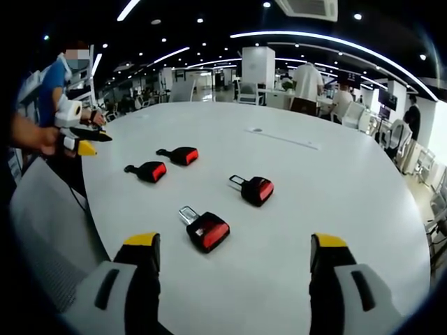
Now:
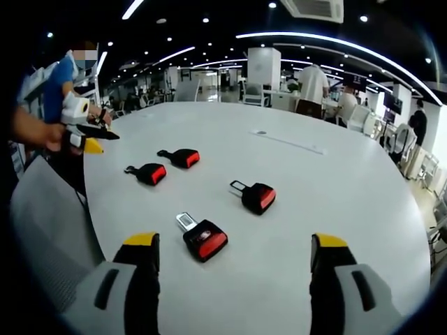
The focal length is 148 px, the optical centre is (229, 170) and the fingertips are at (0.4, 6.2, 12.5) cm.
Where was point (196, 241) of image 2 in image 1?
[200, 233]
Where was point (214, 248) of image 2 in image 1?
[217, 239]
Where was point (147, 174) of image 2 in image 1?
[147, 171]
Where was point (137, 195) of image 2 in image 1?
[137, 193]
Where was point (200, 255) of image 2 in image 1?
[204, 245]
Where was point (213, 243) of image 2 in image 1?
[216, 233]
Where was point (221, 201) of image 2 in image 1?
[221, 195]
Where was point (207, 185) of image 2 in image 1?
[207, 181]
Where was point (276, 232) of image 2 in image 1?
[276, 223]
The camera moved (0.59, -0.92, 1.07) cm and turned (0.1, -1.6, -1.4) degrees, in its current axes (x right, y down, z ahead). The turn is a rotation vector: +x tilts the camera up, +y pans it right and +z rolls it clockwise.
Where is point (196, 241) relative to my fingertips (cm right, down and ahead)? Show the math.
Match in image 1: (200, 233)
Lens distortion: small
Without the rotation = (200, 233) rotated by (-0.1, 1.6, 1.4) degrees = (203, 232)
Disparity in y = 232 − 241 = -9 px, too small to triangulate
Estimated depth ≈ 16.9 cm
Right of the camera ≈ -4.1 cm
Down from the camera ≈ 9.1 cm
Offset = (right, down, depth) − fingertips = (-4.1, 9.1, 16.9) − (0.4, 6.2, 12.5) = (-4.5, 2.9, 4.4) cm
Would the fingertips close on that exact spot? no
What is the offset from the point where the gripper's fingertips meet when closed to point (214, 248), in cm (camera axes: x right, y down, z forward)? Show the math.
Match in image 1: (217, 239)
Lens distortion: small
Without the rotation = (217, 239) rotated by (-0.1, 1.6, 1.4) degrees = (219, 239)
Disparity in y = 239 − 248 = -9 px, too small to triangulate
Estimated depth ≈ 17.2 cm
Right of the camera ≈ -1.9 cm
Down from the camera ≈ 10.2 cm
Offset = (right, down, depth) − fingertips = (-1.9, 10.2, 17.2) − (0.4, 6.2, 12.5) = (-2.3, 4.0, 4.7) cm
Would the fingertips close on that exact spot? no
